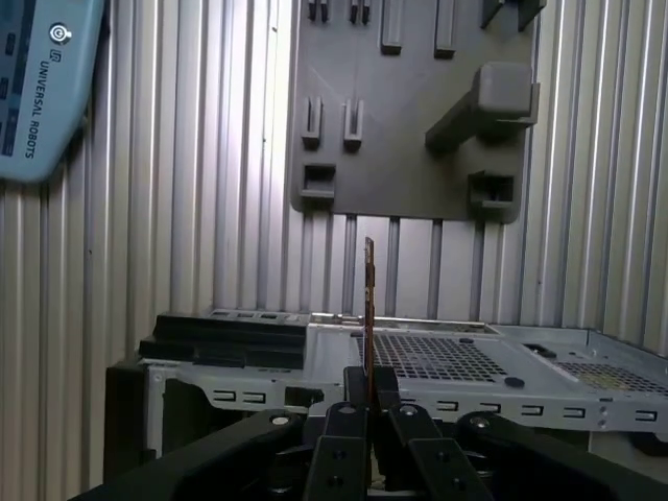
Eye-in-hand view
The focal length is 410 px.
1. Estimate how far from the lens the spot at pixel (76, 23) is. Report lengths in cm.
approx. 32.9 centimetres
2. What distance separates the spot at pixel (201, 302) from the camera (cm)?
approx. 37.4 centimetres
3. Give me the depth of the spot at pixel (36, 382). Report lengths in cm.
approx. 37.6 centimetres
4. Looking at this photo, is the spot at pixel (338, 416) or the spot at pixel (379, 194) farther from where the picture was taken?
the spot at pixel (379, 194)
